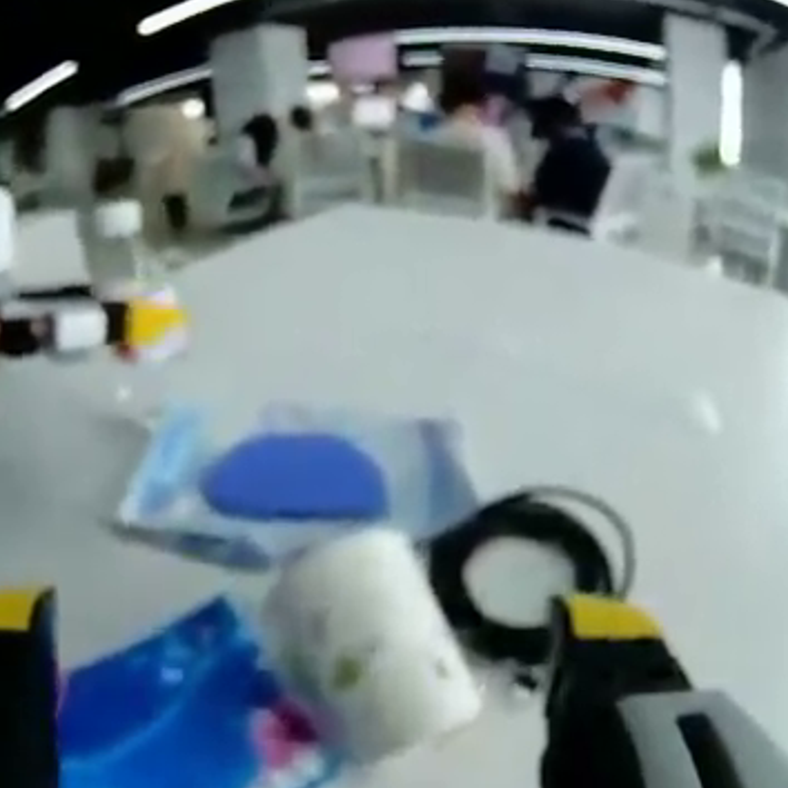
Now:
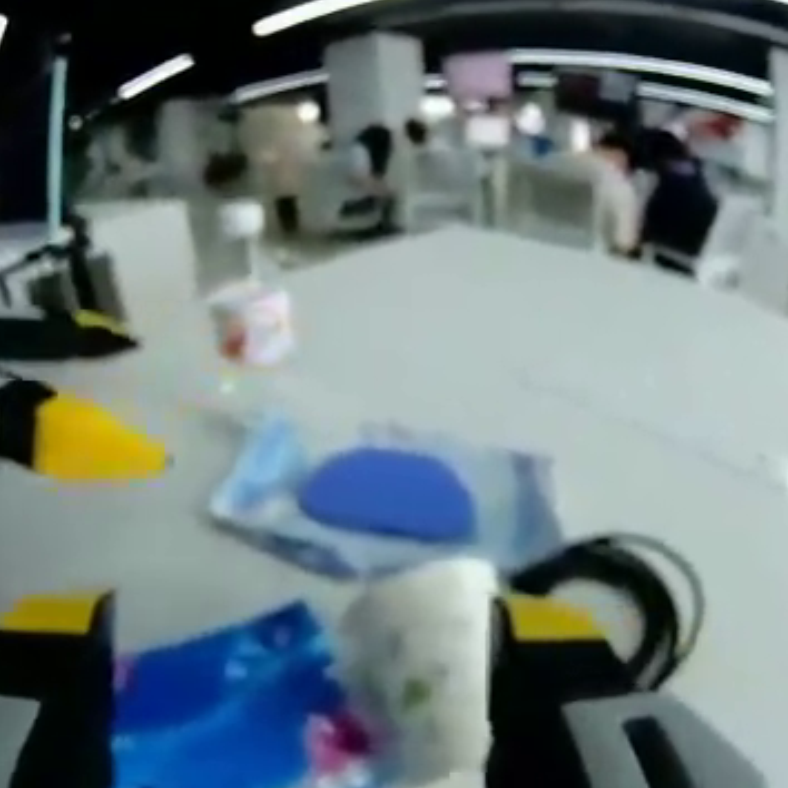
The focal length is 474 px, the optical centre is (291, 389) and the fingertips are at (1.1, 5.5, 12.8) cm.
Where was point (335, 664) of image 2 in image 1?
[263, 655]
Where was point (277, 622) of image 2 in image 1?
[200, 621]
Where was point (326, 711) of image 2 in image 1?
[266, 703]
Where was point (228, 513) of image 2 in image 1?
[136, 517]
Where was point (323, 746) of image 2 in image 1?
[272, 740]
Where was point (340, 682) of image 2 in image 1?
[273, 672]
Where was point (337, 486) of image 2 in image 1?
[241, 476]
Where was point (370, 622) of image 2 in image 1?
[290, 608]
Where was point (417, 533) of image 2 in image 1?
[326, 512]
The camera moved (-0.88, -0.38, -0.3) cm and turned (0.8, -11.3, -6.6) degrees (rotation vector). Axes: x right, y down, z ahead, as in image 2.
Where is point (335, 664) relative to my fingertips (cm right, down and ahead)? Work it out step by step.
Same point in image 1: (263, 655)
Lens distortion: too large to triangulate
Estimated depth: about 17.2 cm
Right of the camera: about 1.8 cm
Down from the camera: about 11.4 cm
From the fingertips = (right, down, depth) - fingertips = (1.8, 11.4, 17.2) - (1.1, 5.5, 12.8) = (0.7, 5.9, 4.4) cm
Is that point where the fingertips would close? no
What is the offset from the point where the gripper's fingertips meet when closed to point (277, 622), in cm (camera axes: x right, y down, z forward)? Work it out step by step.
Same point in image 1: (200, 621)
Lens distortion: too large to triangulate
Estimated depth: about 21.6 cm
Right of the camera: about -0.7 cm
Down from the camera: about 11.6 cm
From the fingertips = (right, down, depth) - fingertips = (-0.7, 11.6, 21.6) - (1.1, 5.5, 12.8) = (-1.8, 6.1, 8.8) cm
Is that point where the fingertips would close? no
